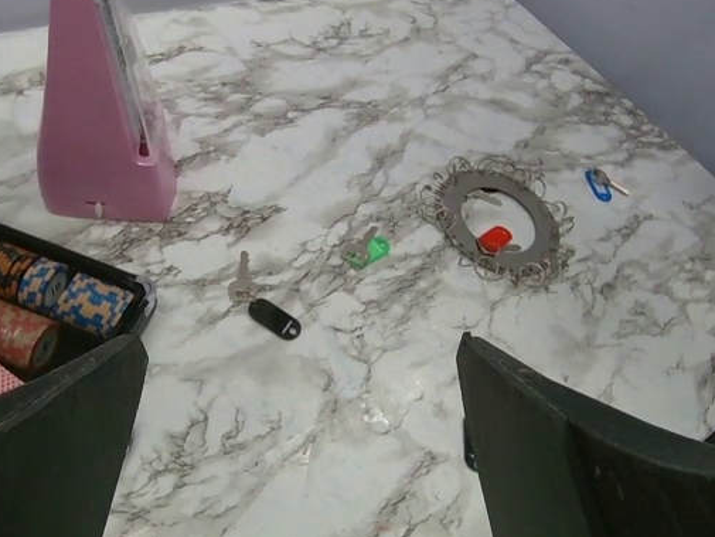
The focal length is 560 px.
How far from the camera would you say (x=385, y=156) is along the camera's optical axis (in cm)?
61.4

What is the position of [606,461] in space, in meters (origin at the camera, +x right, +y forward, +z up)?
(0.033, 0.075, -0.026)

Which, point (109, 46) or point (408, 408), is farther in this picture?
point (408, 408)

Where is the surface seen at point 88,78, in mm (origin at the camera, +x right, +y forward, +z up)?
(-193, 387, 136)

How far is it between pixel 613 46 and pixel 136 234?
0.74 meters

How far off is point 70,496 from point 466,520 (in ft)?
1.21

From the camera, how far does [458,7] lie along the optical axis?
83.9 cm

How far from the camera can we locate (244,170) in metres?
0.55

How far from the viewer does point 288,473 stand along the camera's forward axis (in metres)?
0.40

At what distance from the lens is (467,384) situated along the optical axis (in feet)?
0.47

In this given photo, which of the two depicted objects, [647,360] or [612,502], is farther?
[647,360]

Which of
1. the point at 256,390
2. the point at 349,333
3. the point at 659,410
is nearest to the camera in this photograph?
the point at 256,390

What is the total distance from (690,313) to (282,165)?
0.45m

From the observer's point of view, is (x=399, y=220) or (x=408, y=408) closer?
(x=408, y=408)

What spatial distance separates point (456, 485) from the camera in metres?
0.43

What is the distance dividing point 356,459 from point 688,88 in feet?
2.27

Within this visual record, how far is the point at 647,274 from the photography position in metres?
0.61

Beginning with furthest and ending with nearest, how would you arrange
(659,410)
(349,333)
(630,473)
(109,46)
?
1. (659,410)
2. (349,333)
3. (109,46)
4. (630,473)

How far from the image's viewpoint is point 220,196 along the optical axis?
527 millimetres

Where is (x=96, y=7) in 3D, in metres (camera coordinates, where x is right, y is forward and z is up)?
(-0.171, 0.353, 0.170)

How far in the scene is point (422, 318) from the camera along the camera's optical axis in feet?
1.66

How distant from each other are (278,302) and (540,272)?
272mm

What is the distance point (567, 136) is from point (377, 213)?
0.31m
